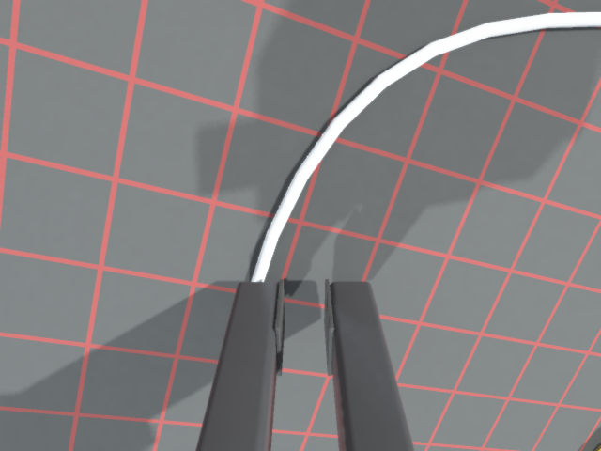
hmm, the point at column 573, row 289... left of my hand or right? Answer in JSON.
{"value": "right"}
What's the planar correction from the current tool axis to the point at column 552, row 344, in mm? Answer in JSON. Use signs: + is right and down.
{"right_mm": 108, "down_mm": 43}
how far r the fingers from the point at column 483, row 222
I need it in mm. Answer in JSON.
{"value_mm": 73}
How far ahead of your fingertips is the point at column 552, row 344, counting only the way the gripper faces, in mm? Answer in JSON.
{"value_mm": 26}
